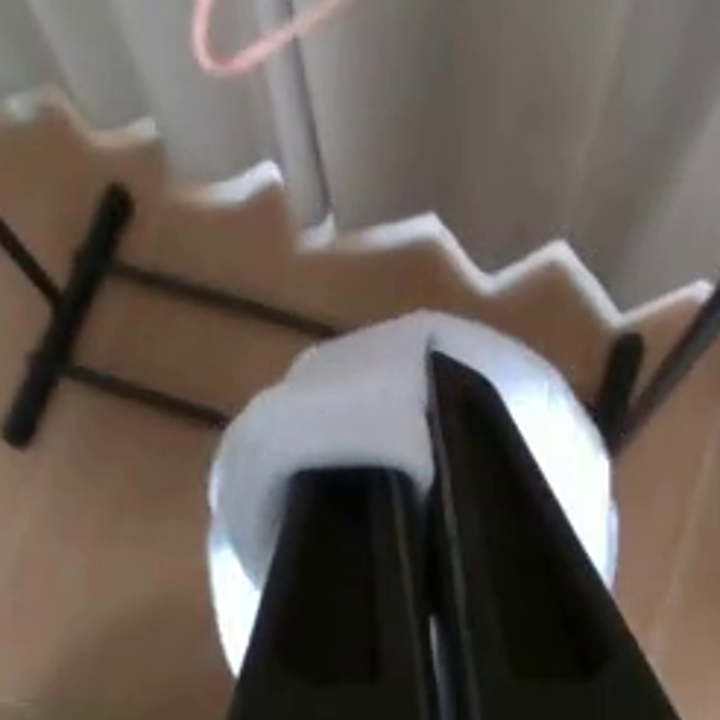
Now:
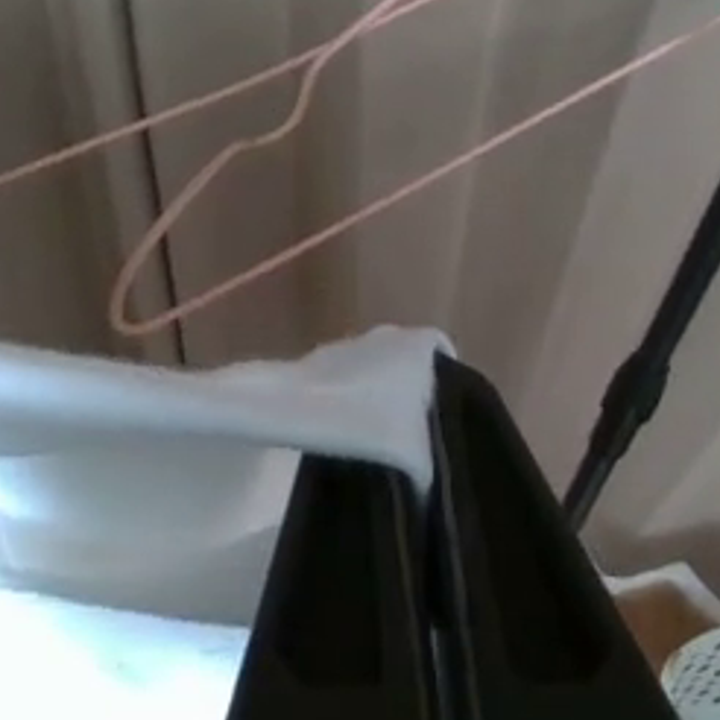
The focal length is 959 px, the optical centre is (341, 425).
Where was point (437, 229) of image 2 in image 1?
out of view
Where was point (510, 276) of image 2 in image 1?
out of view
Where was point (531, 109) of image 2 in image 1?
out of view
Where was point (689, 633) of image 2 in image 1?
out of view
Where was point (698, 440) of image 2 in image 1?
out of view
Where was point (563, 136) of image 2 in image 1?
out of view
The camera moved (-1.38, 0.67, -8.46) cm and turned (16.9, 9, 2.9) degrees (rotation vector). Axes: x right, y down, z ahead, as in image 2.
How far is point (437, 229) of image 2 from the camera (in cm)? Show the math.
Same point in image 1: out of view, so can't triangulate
Depth by eye ≈ 92.5 cm
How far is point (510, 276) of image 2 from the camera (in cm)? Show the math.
Same point in image 1: out of view, so can't triangulate
Depth by eye ≈ 94.5 cm
